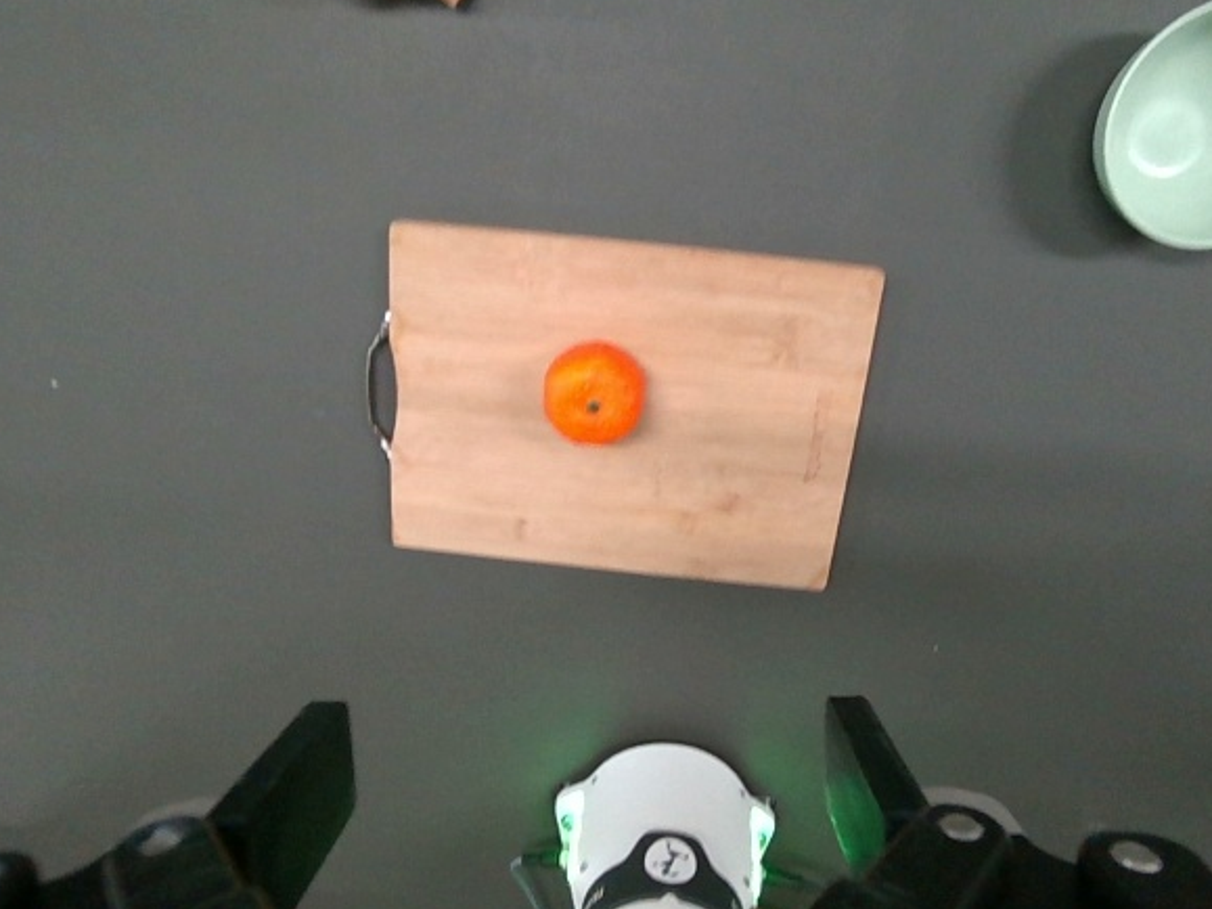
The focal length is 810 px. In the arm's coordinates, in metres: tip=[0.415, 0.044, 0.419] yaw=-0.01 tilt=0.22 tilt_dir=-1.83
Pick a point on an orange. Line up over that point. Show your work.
Orange: at (593, 392)
Going straight down, the gripper lands at: (660, 356)
Offset right in the image ~ -0.040 m
Offset up in the image ~ -0.012 m
Image right, in the arm's axes = (cos(yaw), sin(yaw)) = (cos(-0.01), sin(-0.01)) = (1.000, -0.010)
Image up, in the arm's axes = (-sin(yaw), cos(yaw)) = (0.010, 1.000)
Move = offset right * image right + offset up * image up = -0.040 * (1.000, -0.010) + (-0.012) * (0.010, 1.000) = (-0.040, -0.012) m
Goal = tip + move = (0.415, 0.044) + (-0.040, -0.012) = (0.375, 0.032) m
Distance to move = sqrt((-0.040)**2 + (-0.012)**2) = 0.042 m
Lined up to begin with (within 0.02 m)? 0.042 >= 0.02, so no
